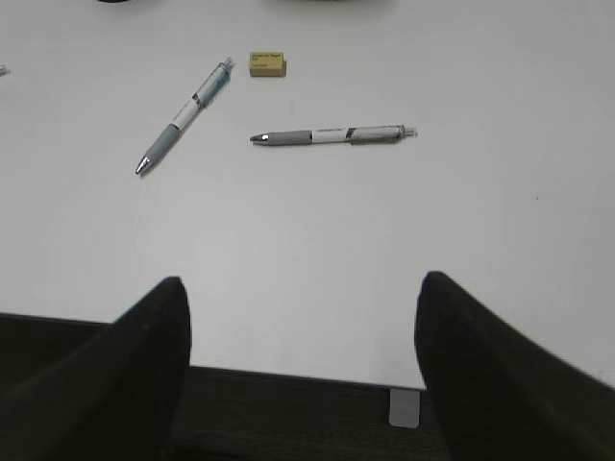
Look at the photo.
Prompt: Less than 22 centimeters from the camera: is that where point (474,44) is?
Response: no

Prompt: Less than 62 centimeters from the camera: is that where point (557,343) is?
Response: yes

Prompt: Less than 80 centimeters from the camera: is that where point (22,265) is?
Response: yes

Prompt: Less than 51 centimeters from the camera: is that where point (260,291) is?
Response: yes

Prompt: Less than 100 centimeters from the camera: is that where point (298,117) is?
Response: yes

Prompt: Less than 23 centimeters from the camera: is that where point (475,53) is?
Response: no

